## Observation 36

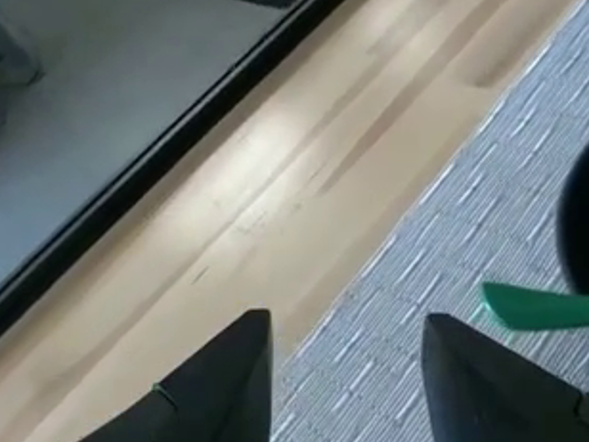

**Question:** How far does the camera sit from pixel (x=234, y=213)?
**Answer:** 42 cm.

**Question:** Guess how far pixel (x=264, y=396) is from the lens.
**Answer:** 9 cm.

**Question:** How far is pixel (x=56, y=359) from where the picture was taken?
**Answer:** 40 cm.

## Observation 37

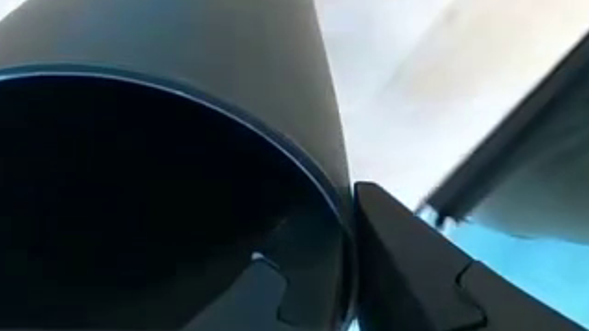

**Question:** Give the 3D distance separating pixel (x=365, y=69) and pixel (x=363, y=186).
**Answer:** 14 cm.

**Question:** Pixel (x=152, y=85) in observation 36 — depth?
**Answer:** 250 cm.

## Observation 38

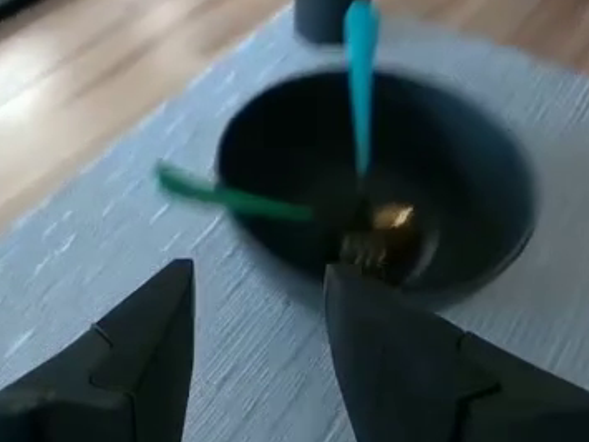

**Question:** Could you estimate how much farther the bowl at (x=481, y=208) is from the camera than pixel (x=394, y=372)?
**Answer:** 22 cm.

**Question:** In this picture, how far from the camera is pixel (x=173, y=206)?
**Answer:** 34 cm.

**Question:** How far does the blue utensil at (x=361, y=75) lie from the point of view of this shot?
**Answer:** 30 cm.

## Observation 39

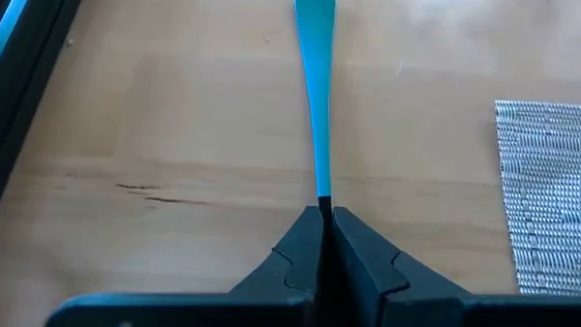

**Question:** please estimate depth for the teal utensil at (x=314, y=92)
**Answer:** 12 cm.

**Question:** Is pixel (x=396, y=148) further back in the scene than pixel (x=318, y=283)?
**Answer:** Yes.

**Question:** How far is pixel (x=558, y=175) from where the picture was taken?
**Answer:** 11 cm.

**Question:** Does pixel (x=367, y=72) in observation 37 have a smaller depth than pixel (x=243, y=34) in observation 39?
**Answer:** No.

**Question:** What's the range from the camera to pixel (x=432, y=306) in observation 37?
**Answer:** 7 cm.

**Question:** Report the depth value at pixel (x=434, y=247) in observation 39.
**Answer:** 10 cm.

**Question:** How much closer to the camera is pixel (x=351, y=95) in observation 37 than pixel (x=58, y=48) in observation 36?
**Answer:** 290 cm.

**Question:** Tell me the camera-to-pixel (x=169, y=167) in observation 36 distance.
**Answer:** 48 cm.

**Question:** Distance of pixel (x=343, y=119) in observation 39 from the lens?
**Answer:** 12 cm.

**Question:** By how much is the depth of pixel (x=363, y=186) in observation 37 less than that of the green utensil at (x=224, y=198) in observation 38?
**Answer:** 13 cm.

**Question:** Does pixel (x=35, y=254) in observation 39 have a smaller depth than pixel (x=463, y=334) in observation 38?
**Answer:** No.

